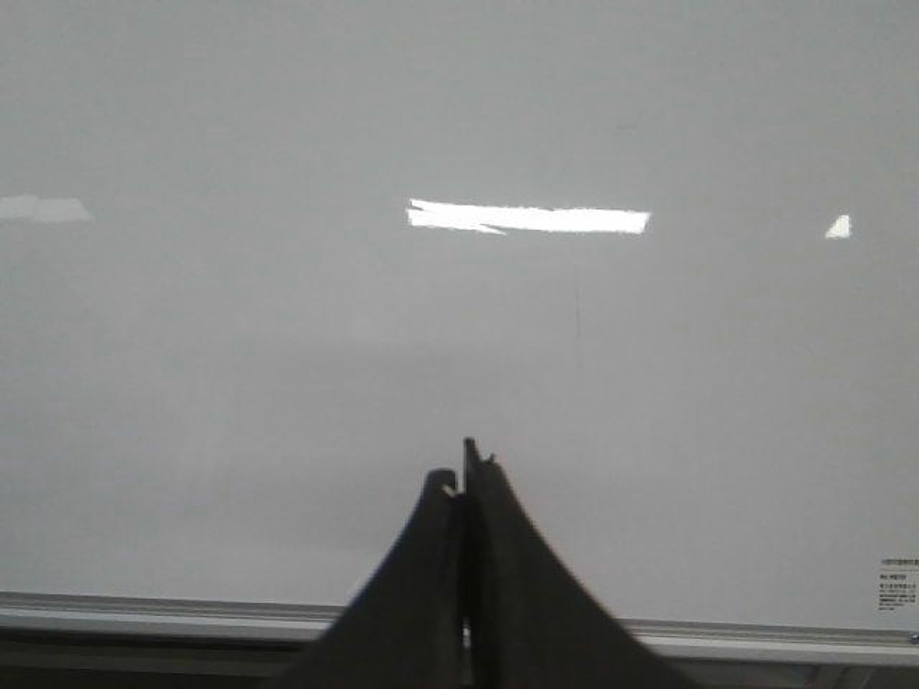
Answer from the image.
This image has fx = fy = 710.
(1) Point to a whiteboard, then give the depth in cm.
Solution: <286, 358>, 36.8 cm
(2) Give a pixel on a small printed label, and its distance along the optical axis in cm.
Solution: <896, 589>, 37.8 cm
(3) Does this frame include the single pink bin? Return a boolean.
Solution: False
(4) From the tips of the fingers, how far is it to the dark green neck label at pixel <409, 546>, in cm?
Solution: I don't see the dark green neck label anywhere in the frame.
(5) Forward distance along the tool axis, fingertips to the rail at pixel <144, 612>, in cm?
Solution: I'd say 19.5 cm.
